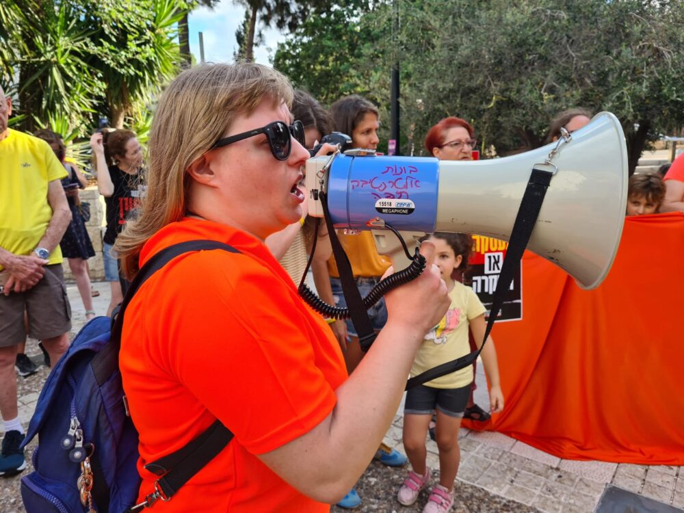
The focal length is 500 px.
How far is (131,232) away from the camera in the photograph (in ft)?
4.15

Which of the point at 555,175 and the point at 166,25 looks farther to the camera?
the point at 166,25

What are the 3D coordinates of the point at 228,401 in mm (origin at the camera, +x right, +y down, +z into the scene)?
(-193, 246, 849)

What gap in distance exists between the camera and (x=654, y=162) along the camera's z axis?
2211cm

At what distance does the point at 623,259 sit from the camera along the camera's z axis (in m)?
3.07

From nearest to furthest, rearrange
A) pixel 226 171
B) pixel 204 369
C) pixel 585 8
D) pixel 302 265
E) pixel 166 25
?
1. pixel 204 369
2. pixel 226 171
3. pixel 302 265
4. pixel 585 8
5. pixel 166 25

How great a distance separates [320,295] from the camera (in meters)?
2.94

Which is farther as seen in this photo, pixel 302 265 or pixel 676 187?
pixel 676 187

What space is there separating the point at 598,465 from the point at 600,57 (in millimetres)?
6731

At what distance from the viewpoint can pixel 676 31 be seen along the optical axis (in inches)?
281

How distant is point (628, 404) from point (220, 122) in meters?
3.16

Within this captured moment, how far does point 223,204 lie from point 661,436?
3.22m

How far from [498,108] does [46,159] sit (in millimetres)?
7450

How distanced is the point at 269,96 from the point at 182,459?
787 mm

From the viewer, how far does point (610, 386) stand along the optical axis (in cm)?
315

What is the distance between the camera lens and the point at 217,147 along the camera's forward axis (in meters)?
1.07

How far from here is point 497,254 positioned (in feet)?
11.5

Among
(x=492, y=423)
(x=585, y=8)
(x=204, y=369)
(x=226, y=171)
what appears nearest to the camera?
(x=204, y=369)

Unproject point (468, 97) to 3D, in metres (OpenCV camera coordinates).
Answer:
(2.23, -2.81, 8.87)

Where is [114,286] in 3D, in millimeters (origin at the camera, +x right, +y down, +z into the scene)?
(-2216, 297, 4891)

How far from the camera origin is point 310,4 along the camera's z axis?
67.9ft

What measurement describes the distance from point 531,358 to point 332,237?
252 cm

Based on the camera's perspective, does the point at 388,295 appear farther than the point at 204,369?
Yes
